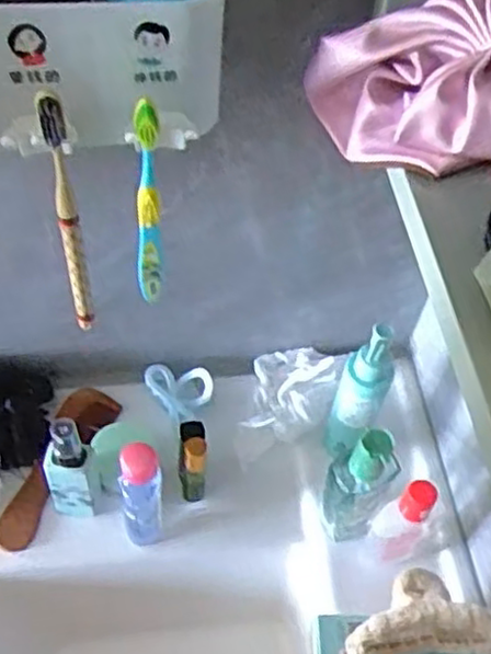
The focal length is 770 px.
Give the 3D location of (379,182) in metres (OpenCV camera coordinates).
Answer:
(0.101, -0.107, 0.603)

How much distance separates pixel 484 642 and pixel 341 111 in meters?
0.371

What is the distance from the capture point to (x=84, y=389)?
703 mm

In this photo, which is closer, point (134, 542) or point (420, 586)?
point (420, 586)

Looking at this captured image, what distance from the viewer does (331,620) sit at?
55.5 centimetres

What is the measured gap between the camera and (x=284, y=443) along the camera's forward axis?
69.3 cm

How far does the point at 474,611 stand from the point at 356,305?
28.5 cm

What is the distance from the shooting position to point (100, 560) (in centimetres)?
62.8

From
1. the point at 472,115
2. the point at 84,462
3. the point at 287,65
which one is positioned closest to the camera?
the point at 472,115

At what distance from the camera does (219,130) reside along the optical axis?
0.556 metres

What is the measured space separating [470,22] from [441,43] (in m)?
0.016

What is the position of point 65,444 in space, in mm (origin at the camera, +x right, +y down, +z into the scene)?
(-132, 86, 555)

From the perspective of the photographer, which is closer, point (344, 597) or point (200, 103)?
point (200, 103)

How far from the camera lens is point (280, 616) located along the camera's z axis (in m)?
0.678

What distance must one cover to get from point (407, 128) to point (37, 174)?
25.9cm

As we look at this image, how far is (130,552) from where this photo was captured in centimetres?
63.2

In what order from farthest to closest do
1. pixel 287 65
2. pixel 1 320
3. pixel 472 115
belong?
pixel 1 320
pixel 287 65
pixel 472 115

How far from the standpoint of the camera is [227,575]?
0.646 metres

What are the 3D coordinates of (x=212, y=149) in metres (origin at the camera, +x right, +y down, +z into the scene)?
(-0.024, -0.123, 0.565)

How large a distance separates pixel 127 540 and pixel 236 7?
408mm

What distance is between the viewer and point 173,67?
418mm

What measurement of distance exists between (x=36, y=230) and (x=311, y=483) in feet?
1.030

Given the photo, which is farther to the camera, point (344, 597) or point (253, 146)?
point (344, 597)
